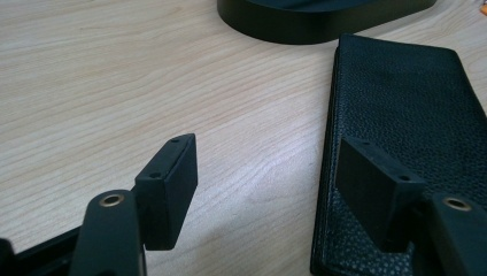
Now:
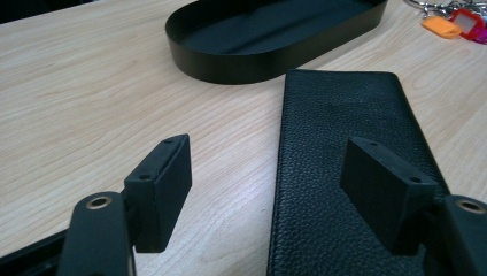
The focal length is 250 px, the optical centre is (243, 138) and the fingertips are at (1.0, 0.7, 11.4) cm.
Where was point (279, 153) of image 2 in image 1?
[333, 110]
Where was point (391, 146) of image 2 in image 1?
[450, 118]
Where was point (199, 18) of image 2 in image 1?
out of view
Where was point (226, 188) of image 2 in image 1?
[274, 138]
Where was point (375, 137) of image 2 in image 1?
[433, 108]
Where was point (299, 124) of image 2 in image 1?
[354, 86]
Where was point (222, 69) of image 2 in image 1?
[272, 25]
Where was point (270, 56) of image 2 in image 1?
[321, 19]
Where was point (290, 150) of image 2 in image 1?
[345, 108]
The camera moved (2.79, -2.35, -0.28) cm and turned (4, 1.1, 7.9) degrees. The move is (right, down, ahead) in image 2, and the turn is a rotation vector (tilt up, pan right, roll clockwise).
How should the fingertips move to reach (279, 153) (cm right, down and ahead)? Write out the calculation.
Match in image 1: (333, 110)
Lens distortion: small
Corrected for the turn = (333, 110) rotated by (-4, -1.1, -7.9) degrees = (324, 116)
Shift in x = 324 - 279 = 45 px
Pixels from centre = 324 - 243 = 81 px
Depth = (focal length · move right - pixels from centre · move ahead) / shift = (250 · 2.79 - 81 · (-0.28)) / 45 = (697.5 - (-22.68)) / 45 = 720.18 / 45 = 16.0 cm
Right of the camera = (x - centre x) · depth / focal length = (279 - 243) · 16.0 / 250 = 2.3 cm
Down from the camera = (y - centre y) · depth / focal length = (153 - 138) · 16.0 / 250 = 1.0 cm
Offset = (right, down, depth) - fingertips = (2.3, 1.0, 16.0) - (1.0, 0.7, 11.4) = (1.3, 0.3, 4.6) cm
Between the fingers? no
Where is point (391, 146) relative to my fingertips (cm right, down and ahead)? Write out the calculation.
Match in image 1: (450, 118)
Lens distortion: small
Corrected for the turn = (450, 118) rotated by (-4, -1.1, -7.9) degrees = (437, 108)
Shift in x = 437 - 391 = 46 px
Pixels from centre = 437 - 243 = 194 px
Depth = (focal length · move right - pixels from centre · move ahead) / shift = (250 · 2.79 - 194 · (-0.28)) / 46 = (697.5 - (-54.32)) / 46 = 751.82 / 46 = 16.3 cm
Right of the camera = (x - centre x) · depth / focal length = (391 - 243) · 16.3 / 250 = 9.6 cm
Down from the camera = (y - centre y) · depth / focal length = (146 - 138) · 16.3 / 250 = 0.5 cm
Offset = (right, down, depth) - fingertips = (9.6, 0.5, 16.3) - (1.0, 0.7, 11.4) = (8.6, -0.2, 4.9) cm
Between the fingers? no
